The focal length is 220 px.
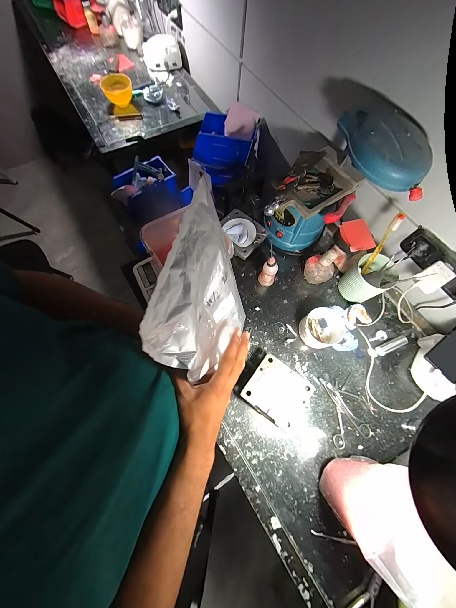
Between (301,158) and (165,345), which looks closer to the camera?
(165,345)

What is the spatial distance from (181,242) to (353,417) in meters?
0.549

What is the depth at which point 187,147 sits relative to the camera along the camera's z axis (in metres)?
0.919

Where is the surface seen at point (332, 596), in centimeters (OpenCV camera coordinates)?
(19.5, 54.6, 41.7)

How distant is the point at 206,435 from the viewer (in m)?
0.318

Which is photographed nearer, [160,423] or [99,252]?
[160,423]

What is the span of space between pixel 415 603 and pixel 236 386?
14.66 inches

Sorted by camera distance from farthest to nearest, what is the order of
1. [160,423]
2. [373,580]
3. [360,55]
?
[360,55]
[373,580]
[160,423]

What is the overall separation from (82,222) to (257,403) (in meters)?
1.881

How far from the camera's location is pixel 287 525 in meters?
0.448

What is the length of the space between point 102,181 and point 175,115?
1.028 m

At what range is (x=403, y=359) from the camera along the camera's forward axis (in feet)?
1.908

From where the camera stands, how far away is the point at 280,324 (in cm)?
58.4

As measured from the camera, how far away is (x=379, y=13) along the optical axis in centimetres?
62.3

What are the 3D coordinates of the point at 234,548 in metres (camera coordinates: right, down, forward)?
(0.031, 1.238, 1.130)

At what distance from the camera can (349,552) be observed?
43.5 centimetres

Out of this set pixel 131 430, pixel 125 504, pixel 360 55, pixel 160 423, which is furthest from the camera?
pixel 360 55

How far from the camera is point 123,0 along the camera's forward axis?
36.25 inches

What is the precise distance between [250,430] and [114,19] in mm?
1687

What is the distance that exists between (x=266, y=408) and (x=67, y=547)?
389 millimetres

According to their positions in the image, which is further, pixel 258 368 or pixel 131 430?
pixel 258 368

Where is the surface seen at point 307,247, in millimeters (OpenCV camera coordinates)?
(234, -166, 653)

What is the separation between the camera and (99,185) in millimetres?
1638
